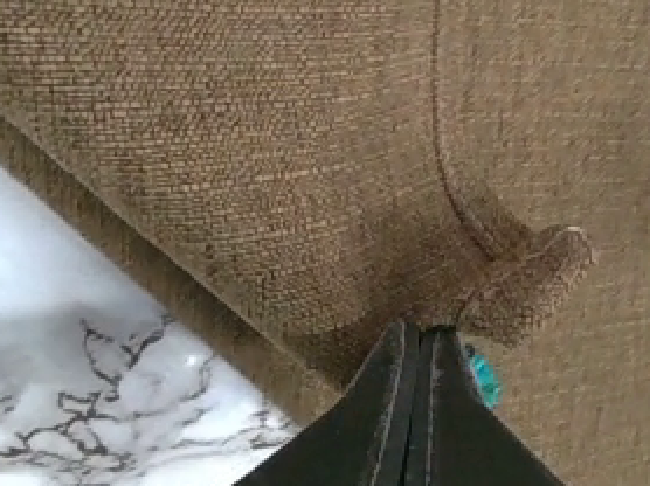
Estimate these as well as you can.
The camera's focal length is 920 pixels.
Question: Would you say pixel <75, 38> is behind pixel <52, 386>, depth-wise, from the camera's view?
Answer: Nope.

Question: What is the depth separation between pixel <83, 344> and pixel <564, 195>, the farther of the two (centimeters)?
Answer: Roughly 3.0 centimeters.

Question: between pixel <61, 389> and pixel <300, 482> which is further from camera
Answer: Pixel <61, 389>.

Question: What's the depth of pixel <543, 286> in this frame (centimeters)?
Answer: Roughly 15.0 centimeters.

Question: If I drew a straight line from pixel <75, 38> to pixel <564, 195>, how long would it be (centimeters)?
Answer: Roughly 10.4 centimeters.

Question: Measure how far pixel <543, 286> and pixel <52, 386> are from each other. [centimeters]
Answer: Roughly 8.5 centimeters.

